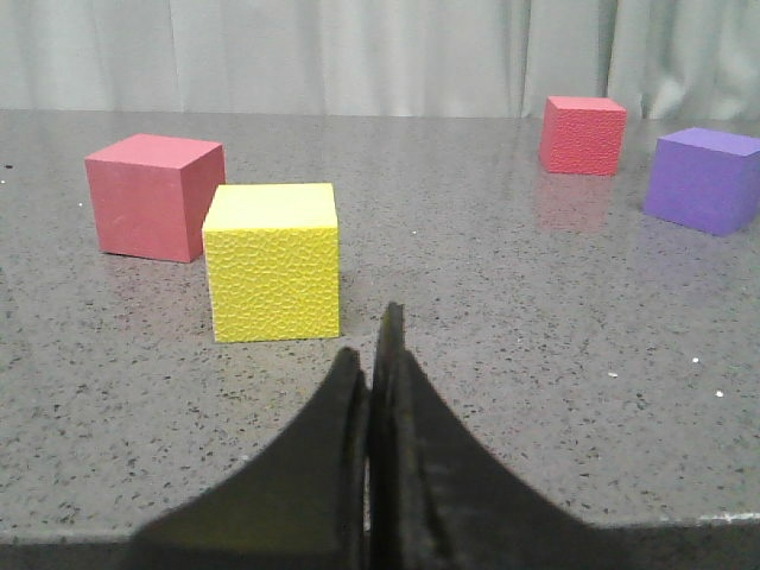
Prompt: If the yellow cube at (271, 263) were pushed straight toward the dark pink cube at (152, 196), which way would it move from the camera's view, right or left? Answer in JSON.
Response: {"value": "left"}

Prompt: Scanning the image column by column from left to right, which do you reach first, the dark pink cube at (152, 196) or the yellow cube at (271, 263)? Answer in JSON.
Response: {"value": "the dark pink cube"}

